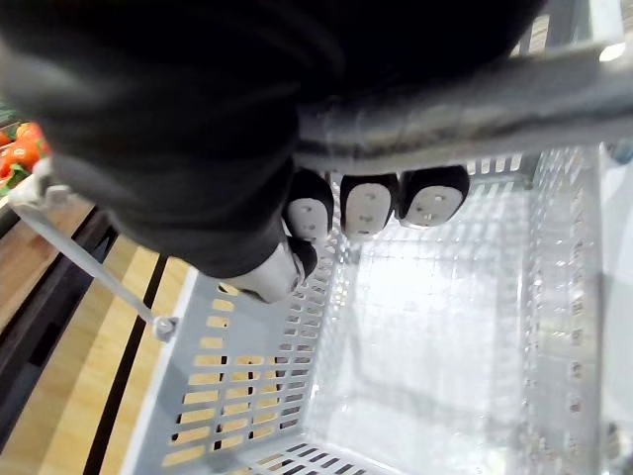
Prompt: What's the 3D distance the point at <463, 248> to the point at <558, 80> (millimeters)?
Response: 280

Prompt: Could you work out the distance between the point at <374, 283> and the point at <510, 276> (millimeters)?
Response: 130

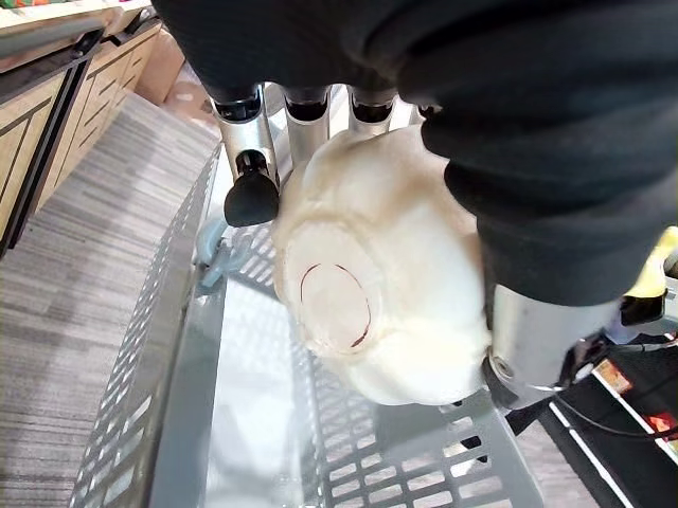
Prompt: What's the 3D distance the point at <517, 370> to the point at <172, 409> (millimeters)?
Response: 132

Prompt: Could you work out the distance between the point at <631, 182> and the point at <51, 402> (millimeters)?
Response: 812

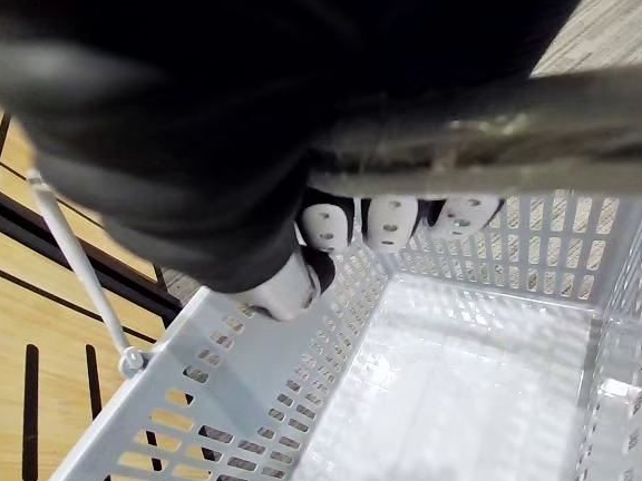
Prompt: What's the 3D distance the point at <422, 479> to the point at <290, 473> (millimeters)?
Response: 112

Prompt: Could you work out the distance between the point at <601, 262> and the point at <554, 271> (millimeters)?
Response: 32

